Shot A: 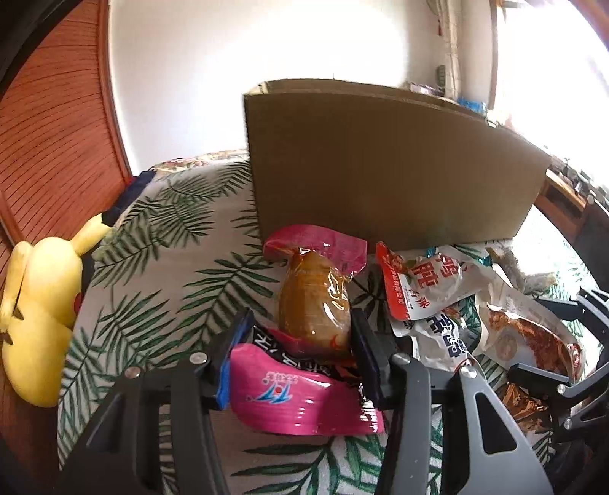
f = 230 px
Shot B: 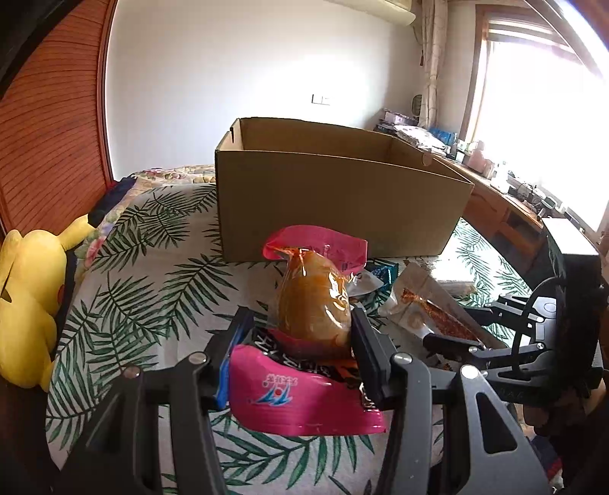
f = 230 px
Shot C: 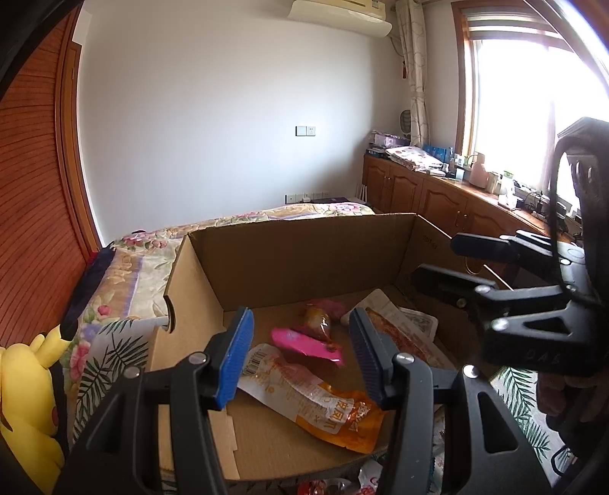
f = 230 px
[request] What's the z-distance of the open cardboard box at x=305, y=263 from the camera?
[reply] About 11.6 inches.
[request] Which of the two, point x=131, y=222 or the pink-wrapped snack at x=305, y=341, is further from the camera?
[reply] Point x=131, y=222.
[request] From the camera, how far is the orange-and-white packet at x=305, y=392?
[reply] About 7.7 inches.
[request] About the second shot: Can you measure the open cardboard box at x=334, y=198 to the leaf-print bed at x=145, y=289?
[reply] About 8.3 inches.
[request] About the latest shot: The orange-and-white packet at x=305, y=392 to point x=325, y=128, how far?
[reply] About 78.7 inches.
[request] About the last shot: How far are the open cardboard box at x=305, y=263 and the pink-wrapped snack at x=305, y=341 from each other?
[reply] About 4.0 inches.
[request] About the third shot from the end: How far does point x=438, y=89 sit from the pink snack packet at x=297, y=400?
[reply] About 99.6 inches.
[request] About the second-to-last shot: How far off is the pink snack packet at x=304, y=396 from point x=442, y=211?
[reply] About 10.5 inches.
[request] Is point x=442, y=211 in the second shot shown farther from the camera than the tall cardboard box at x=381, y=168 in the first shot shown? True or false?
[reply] True.
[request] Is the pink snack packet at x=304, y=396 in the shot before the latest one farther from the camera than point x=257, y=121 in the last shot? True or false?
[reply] False.
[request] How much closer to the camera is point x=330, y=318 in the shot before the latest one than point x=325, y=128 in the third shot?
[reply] 66.5 inches.
